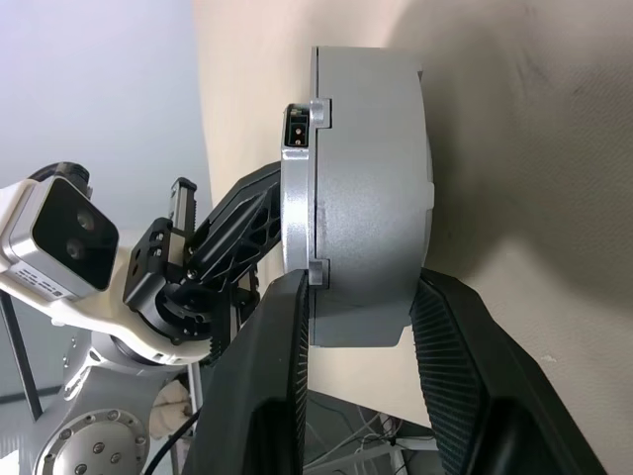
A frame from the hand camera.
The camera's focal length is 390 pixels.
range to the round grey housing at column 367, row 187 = 3 inches
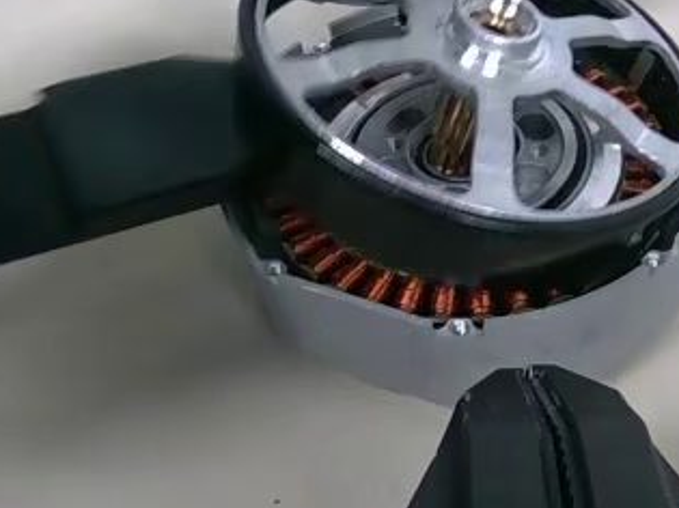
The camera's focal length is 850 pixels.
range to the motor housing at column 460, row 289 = 5 inches
